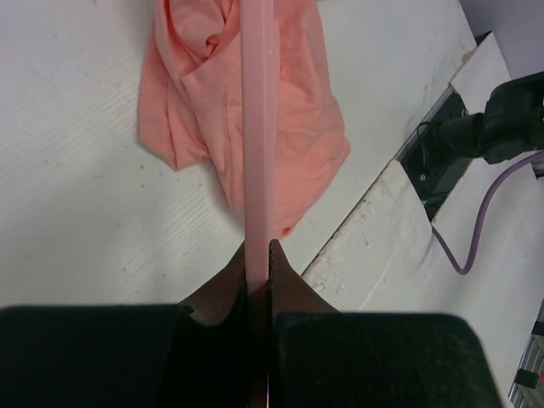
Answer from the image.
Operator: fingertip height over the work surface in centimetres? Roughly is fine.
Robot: 16 centimetres
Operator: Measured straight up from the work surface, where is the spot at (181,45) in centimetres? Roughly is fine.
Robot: 3 centimetres
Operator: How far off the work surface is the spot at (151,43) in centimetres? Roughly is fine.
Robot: 0 centimetres
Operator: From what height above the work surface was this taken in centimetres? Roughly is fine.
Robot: 29 centimetres
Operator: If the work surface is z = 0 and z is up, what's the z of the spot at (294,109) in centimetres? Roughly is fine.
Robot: 5 centimetres
